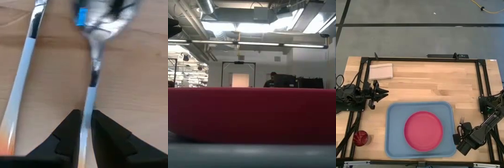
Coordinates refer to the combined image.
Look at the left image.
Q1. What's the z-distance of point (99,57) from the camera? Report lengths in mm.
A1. 104 mm

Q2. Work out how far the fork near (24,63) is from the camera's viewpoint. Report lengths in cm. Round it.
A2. 9 cm

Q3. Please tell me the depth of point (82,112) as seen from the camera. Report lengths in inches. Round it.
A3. 4 in

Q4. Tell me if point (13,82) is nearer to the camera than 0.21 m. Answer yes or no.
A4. yes

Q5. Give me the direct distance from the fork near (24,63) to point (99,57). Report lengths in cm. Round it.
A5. 4 cm

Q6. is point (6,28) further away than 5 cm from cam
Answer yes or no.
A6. yes

